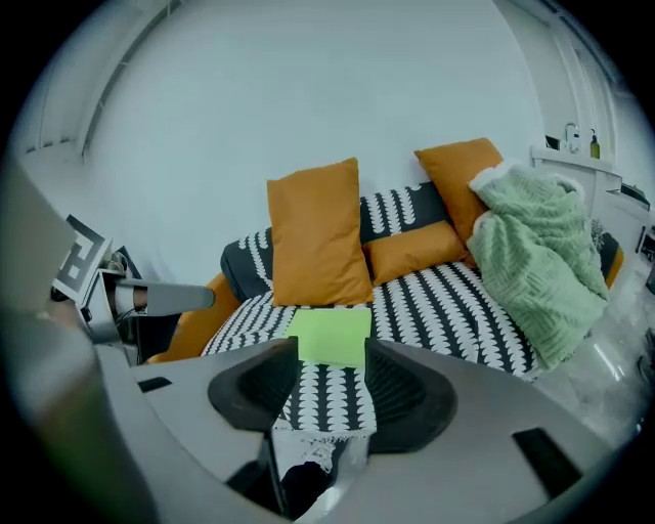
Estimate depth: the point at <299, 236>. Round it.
49 centimeters
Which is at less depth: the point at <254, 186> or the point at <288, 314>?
the point at <288, 314>
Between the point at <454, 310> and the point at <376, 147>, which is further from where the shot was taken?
the point at <376, 147>
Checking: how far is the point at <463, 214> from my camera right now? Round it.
43 centimeters
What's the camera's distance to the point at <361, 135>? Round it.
52 centimeters
